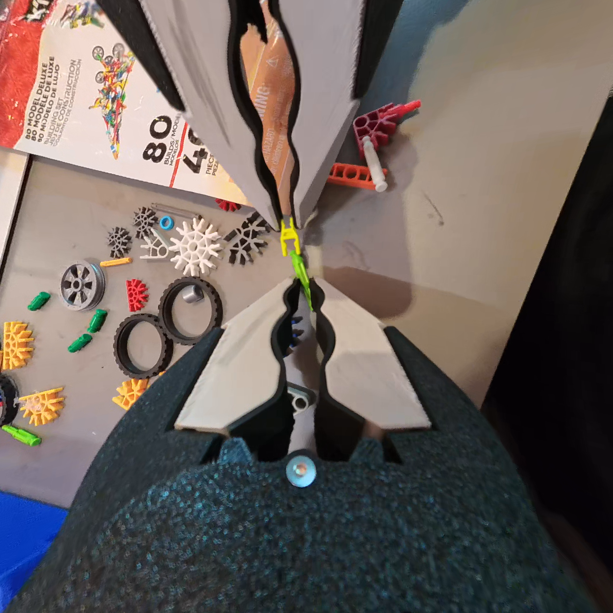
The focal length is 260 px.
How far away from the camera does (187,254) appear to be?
0.169 meters

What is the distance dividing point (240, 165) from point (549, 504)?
0.274 m

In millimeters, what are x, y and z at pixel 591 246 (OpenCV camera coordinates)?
(134, -28, 121)

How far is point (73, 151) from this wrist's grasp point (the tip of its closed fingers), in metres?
0.207

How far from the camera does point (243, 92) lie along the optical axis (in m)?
0.094

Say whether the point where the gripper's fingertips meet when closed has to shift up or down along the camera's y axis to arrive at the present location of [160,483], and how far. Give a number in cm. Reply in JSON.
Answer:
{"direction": "down", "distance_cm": 5.2}

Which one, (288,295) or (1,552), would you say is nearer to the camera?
(288,295)

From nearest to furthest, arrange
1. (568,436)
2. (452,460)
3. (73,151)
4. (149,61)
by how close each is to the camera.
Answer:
(452,460) → (149,61) → (568,436) → (73,151)

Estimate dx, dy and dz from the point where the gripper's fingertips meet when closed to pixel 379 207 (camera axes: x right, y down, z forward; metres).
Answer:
(0.041, -0.041, -0.006)

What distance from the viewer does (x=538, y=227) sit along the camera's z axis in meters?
0.127

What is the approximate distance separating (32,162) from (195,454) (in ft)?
0.984

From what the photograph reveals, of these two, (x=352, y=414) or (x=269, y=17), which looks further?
(x=269, y=17)

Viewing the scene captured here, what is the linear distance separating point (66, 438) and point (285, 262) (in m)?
0.212

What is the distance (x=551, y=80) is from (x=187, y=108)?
0.569ft

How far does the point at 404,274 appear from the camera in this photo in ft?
0.463

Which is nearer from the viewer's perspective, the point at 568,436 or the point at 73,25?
the point at 568,436

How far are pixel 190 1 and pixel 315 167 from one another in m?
0.056

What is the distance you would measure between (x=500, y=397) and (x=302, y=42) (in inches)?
8.33

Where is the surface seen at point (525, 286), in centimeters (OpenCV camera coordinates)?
(10.8, -1.0, 12.7)

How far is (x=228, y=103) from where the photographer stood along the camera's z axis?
0.089 metres

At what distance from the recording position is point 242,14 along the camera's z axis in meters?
0.081

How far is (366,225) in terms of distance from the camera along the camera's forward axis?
147 mm

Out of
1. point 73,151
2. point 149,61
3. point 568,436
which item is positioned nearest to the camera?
point 149,61

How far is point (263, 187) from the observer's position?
113 mm

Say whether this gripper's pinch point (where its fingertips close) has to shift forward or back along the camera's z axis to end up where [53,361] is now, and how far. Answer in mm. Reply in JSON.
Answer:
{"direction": "forward", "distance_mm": 48}

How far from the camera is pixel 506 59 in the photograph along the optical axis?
13.3cm

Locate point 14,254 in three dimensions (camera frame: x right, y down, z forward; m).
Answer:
(-0.244, -0.043, 0.215)
